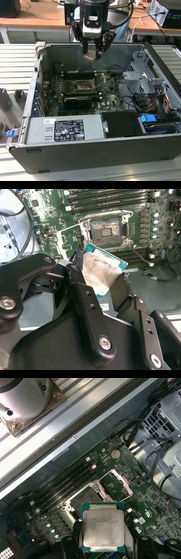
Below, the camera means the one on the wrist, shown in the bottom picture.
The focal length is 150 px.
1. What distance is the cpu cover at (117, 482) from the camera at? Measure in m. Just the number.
0.321
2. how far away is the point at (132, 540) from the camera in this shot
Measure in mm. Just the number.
117
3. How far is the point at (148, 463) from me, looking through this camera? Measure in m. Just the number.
0.335
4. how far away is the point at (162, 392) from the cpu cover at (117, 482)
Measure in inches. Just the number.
7.4
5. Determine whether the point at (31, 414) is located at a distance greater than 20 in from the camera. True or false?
false
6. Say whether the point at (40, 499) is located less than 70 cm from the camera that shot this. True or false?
true
